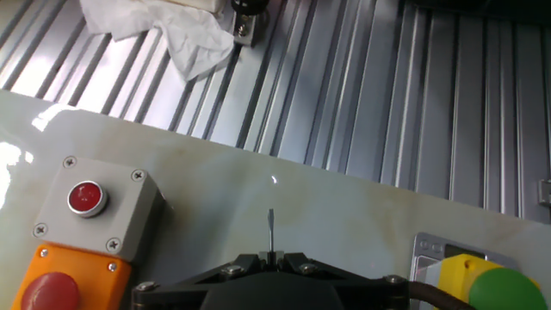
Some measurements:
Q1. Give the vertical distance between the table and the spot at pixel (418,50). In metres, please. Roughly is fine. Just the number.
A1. 0.00

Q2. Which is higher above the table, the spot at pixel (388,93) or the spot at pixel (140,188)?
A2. spot at pixel (140,188)

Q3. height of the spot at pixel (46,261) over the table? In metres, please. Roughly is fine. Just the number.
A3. 0.06

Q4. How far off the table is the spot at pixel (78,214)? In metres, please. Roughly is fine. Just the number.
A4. 0.09

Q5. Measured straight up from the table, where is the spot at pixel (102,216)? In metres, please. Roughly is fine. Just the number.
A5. 0.08

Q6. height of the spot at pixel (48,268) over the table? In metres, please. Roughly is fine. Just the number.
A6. 0.06

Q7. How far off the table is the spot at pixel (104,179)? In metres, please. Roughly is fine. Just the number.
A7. 0.08

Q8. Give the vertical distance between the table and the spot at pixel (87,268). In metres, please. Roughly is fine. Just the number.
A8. 0.06

